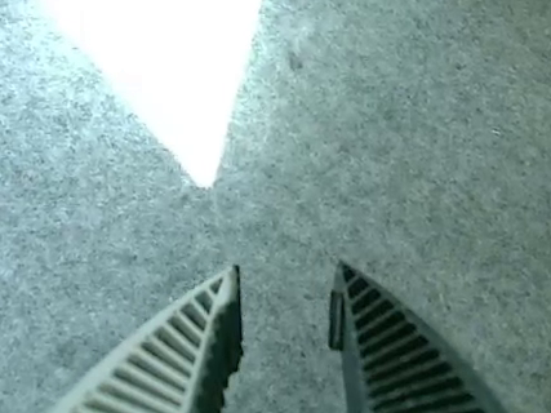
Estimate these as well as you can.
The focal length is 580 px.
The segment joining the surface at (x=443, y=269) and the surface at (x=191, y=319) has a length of 8 inches.
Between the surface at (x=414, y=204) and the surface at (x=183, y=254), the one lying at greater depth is the surface at (x=414, y=204).
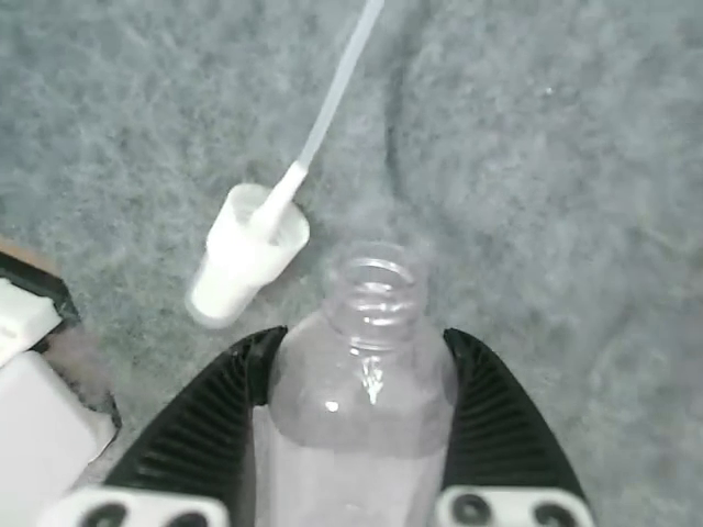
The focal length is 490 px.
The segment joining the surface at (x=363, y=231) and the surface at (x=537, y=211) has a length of 2 inches.
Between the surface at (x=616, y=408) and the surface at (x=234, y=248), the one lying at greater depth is the surface at (x=616, y=408).
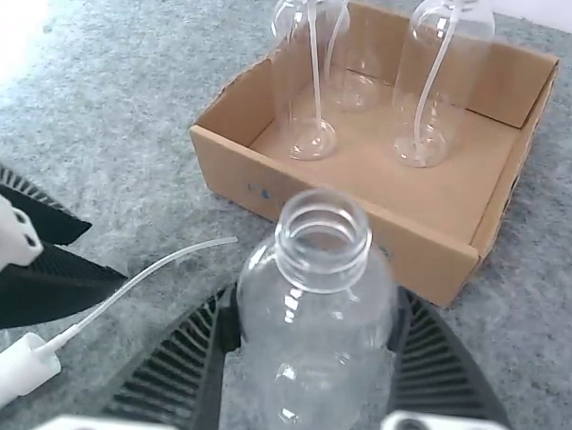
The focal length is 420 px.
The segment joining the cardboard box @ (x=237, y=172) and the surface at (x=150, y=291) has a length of 3 inches.
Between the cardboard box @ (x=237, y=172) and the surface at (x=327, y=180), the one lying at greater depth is the surface at (x=327, y=180).
